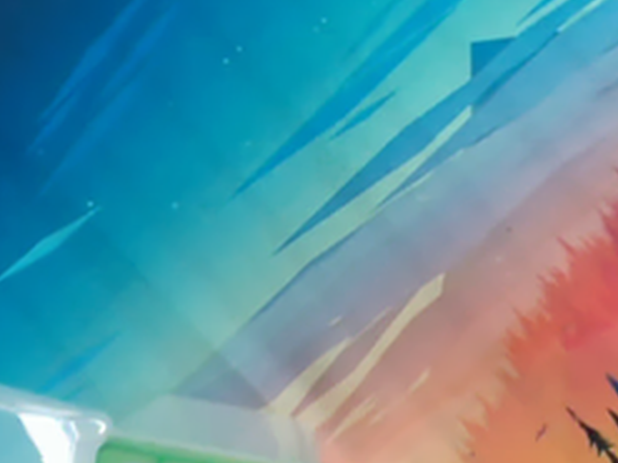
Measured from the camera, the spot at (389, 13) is 54.7 cm away.
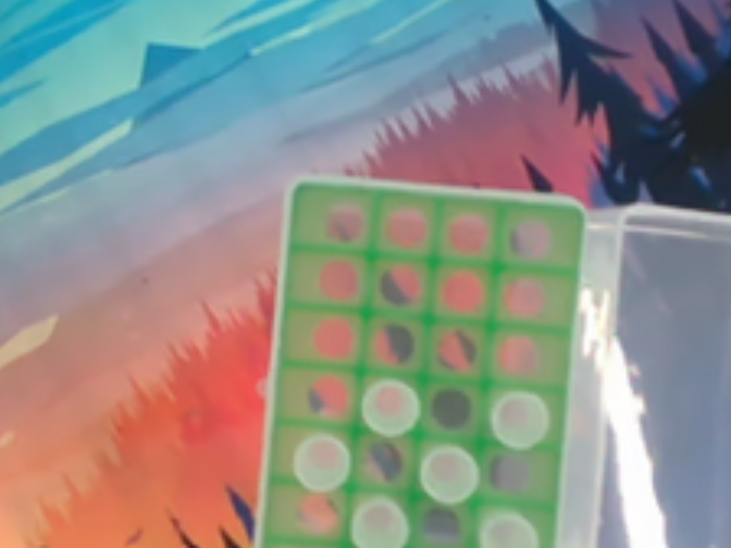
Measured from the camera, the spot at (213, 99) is 55.7 cm away.
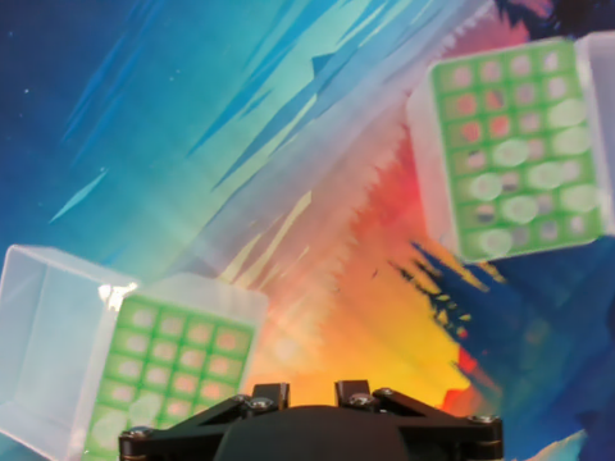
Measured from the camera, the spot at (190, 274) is 49.7 cm away.
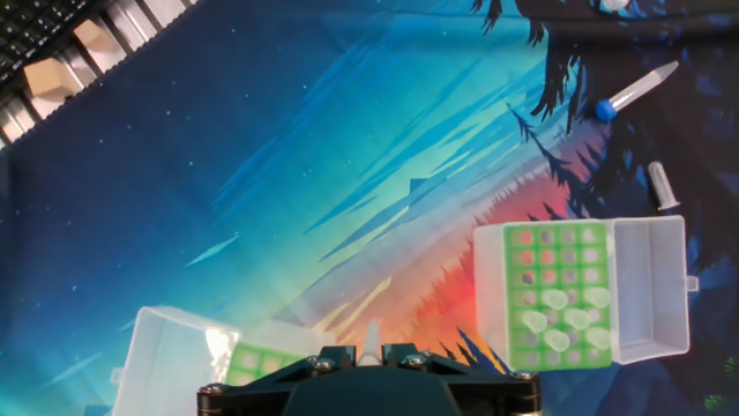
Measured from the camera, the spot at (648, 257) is 52.4 cm away.
